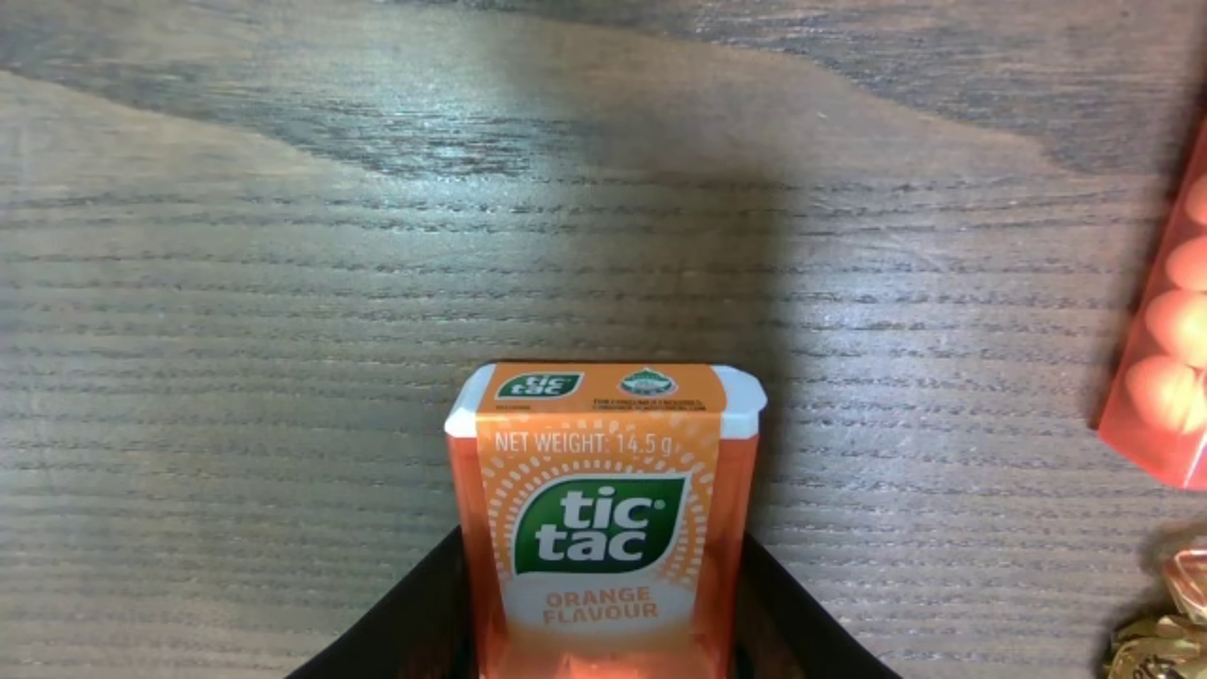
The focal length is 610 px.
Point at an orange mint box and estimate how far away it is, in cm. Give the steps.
Pixel: (600, 449)
Endpoints: (461, 520), (744, 520)
Span in pixels = 744 - 461 = 283 px
Real span ≈ 3.6 cm
Depth = focal length × real span / span in pixels = 610 × 3.6 / 283 = 7.8 cm
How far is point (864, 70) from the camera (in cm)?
7.4
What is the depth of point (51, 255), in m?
0.09
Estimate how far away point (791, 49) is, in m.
0.07
